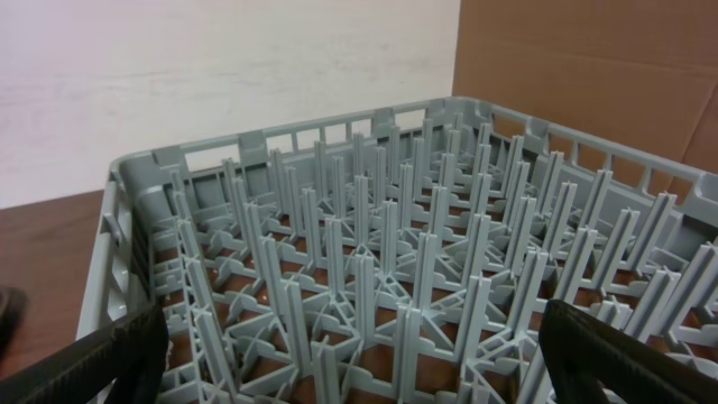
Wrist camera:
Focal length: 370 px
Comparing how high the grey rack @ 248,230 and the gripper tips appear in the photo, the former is higher.
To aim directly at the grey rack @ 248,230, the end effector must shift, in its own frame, down.
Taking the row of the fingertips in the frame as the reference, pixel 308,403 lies below it.
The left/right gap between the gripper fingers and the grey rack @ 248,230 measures 10.8 cm to the left.
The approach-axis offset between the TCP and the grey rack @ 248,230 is 24.3 cm.
